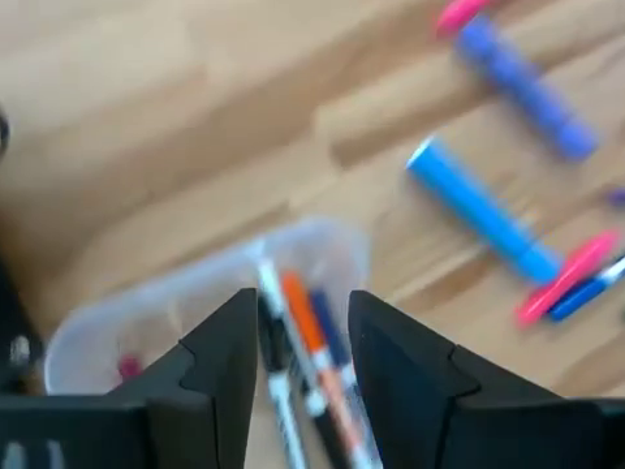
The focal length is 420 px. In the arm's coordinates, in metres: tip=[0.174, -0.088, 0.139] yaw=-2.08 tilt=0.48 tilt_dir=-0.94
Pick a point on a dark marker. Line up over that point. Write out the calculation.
Dark marker: pixel (331, 328)
Where the gripper would land: (236, 291)
Error right in the picture ≈ 0.053 m
Error up in the picture ≈ -0.022 m
Picture right, in the arm's axes = (cos(yaw), sin(yaw)) = (cos(-2.08), sin(-2.08)) = (-0.487, -0.873)
Picture up, in the arm's axes = (-sin(yaw), cos(yaw)) = (0.873, -0.487)
Move = error right · picture right + error up · picture up = 0.053 · (-0.487, -0.873) + (-0.022) · (0.873, -0.487) = (-0.045, -0.036) m
Goal = tip + move = (0.174, -0.088) + (-0.045, -0.036) = (0.129, -0.124) m
Length of the move = √((-0.045)² + (-0.036)²) = 0.058 m
Lined up already (within 0.02 m)? 0.058 ≥ 0.02, so no
